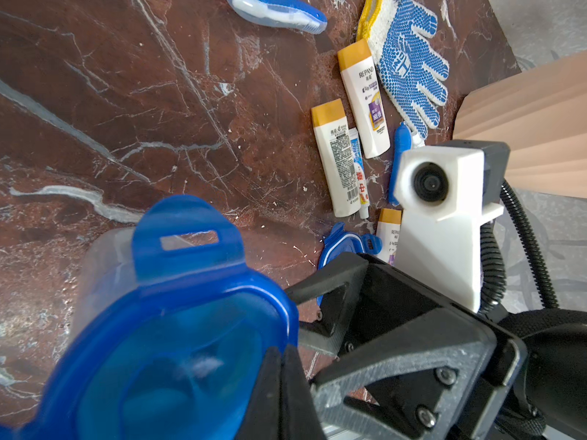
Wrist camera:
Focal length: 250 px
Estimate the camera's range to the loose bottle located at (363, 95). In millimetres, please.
281
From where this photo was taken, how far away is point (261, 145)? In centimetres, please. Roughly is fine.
24
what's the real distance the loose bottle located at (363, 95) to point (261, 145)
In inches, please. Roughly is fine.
5
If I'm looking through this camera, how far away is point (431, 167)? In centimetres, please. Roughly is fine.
13
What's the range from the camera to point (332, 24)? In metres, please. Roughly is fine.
0.27
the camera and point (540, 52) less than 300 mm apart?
Nope.
